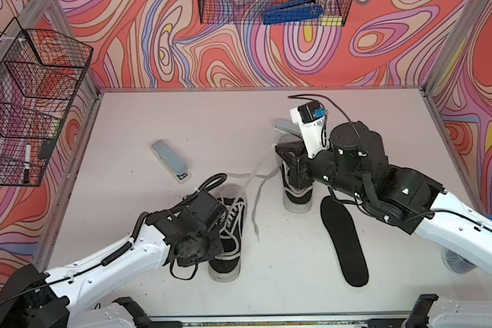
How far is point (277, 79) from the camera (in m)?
1.24
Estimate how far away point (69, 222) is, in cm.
92.8
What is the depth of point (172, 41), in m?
1.13
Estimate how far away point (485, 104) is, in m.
0.98
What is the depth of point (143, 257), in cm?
53.0
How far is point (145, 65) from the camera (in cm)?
119.1
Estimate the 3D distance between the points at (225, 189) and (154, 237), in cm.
39.1
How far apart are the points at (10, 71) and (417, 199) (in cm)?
84.6
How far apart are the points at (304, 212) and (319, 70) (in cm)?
52.0
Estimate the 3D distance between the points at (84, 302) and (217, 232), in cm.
34.5
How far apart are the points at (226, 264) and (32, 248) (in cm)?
52.9
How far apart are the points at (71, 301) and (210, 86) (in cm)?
90.4
